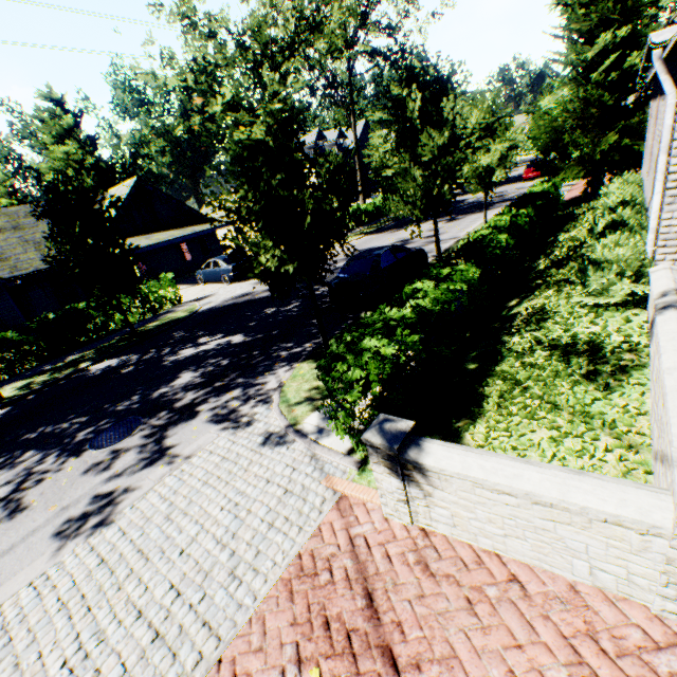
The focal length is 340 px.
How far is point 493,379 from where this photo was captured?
5812 mm

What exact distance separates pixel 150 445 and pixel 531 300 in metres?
9.16

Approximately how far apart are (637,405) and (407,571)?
3.62 meters

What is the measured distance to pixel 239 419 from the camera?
730cm

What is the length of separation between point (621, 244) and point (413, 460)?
6230 millimetres

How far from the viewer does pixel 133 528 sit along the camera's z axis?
5215 millimetres

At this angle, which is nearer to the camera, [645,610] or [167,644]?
[645,610]

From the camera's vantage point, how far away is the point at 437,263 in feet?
24.6

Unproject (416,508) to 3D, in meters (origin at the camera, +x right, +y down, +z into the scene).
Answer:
(0.90, 1.97, 3.94)

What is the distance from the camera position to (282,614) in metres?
3.66

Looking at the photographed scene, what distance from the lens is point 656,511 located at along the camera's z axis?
2.37 meters

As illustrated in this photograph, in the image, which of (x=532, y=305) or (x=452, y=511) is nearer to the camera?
(x=452, y=511)

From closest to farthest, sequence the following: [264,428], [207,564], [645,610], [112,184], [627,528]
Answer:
1. [627,528]
2. [645,610]
3. [207,564]
4. [264,428]
5. [112,184]

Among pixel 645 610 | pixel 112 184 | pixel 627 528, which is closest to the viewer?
pixel 627 528

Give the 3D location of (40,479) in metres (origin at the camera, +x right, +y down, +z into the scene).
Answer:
(-6.13, 2.91, 6.97)

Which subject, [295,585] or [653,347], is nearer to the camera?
[295,585]

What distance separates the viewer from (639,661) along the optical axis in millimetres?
2447

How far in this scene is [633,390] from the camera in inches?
180

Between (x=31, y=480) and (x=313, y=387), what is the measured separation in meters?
6.12

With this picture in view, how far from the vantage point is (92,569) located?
15.4 ft

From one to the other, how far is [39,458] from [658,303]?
12039mm

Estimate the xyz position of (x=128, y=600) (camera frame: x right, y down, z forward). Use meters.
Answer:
(-2.59, 3.23, 4.18)

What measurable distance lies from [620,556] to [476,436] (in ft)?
7.71
